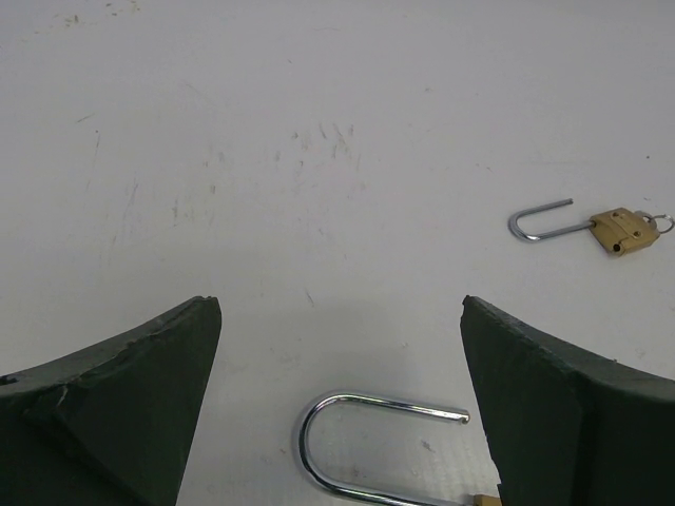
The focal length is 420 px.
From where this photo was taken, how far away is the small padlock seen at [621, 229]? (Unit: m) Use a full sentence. The small padlock seen at [621, 229] is at a depth of 0.254m.
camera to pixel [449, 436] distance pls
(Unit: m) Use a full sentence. Along the camera's viewing axis, pixel [449, 436] is 0.193m out.
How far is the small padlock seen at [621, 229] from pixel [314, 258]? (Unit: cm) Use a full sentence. distance from the small padlock seen at [621, 229] to pixel [314, 258] is roughly 19.1cm
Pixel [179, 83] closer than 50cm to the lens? yes
